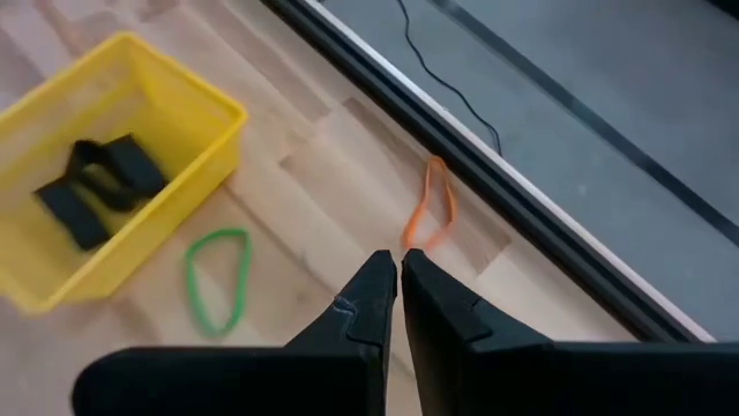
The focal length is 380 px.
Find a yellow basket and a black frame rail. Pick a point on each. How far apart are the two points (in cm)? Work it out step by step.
Yellow basket: pixel (219, 110), depth ≈ 24.7 cm
Black frame rail: pixel (507, 184), depth ≈ 28.2 cm
Gap in the image plane ≈ 20.7 cm
Depth gap = 28.2 − 24.7 = 3.5 cm
Total distance = √(gap in the image plane² + depth gap²) = √(20.7² + 3.5²) = 21.0 cm
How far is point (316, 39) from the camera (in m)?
0.322
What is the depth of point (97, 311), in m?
0.235
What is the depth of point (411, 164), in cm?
30.0
